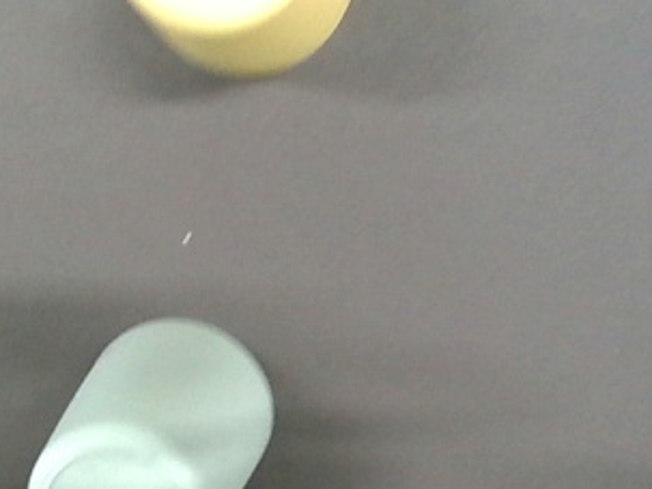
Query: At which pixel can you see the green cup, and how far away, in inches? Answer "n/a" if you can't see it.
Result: (149,457), 9.0 inches
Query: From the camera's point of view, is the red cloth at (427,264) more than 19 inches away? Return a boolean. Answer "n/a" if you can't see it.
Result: n/a
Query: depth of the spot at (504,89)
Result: ~12.0 inches
